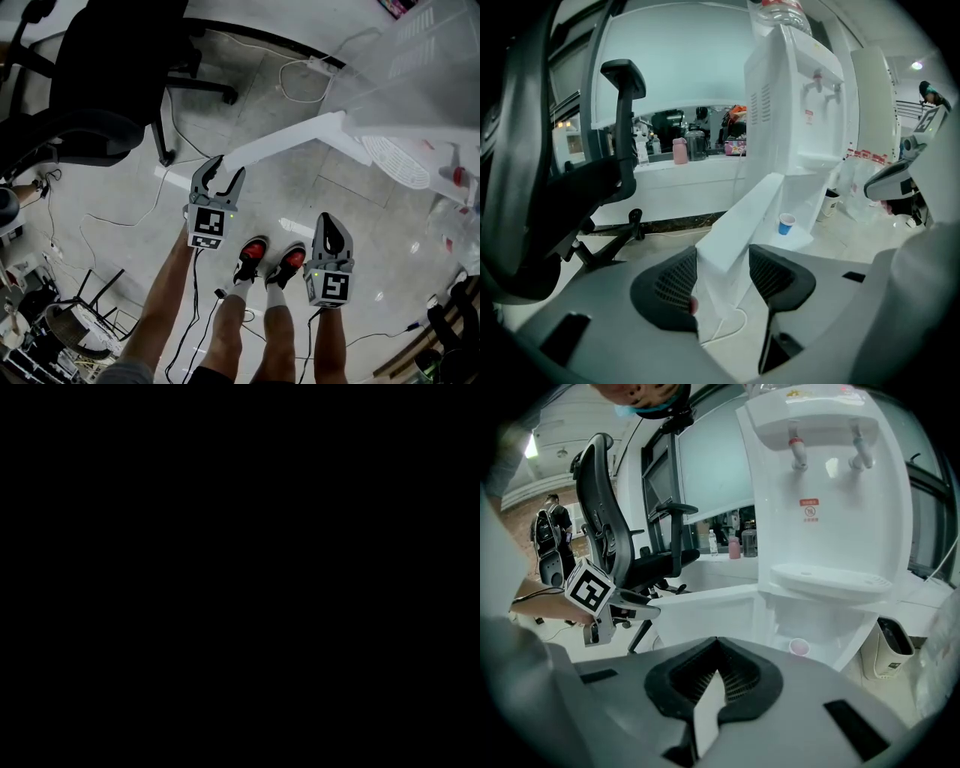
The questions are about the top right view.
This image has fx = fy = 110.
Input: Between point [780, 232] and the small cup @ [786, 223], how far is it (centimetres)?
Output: 6.9 cm.
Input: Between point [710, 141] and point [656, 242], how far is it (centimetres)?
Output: 82.1 cm.
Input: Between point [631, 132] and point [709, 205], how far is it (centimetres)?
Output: 48.3 cm.
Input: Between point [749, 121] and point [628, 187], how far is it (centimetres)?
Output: 47.8 cm.
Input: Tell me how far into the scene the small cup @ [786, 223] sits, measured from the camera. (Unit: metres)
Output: 0.444 m.
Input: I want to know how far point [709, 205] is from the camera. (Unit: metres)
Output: 0.616 m.
